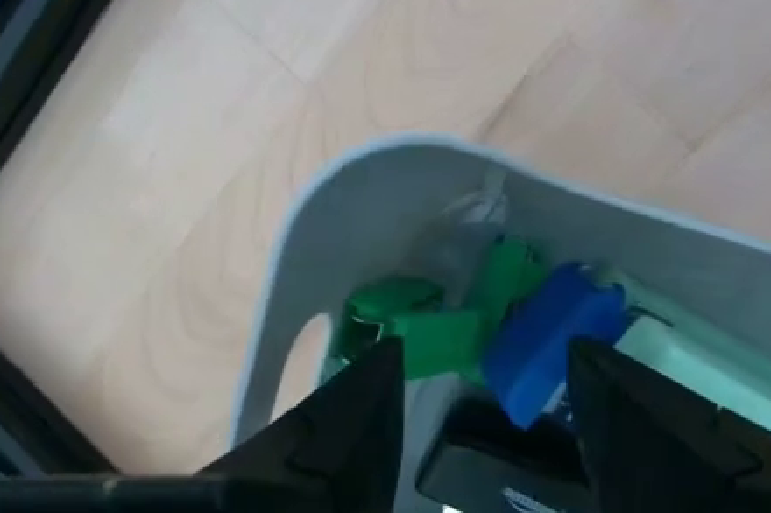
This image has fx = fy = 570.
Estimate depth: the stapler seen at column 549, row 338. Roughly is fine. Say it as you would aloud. Twelve centimetres.
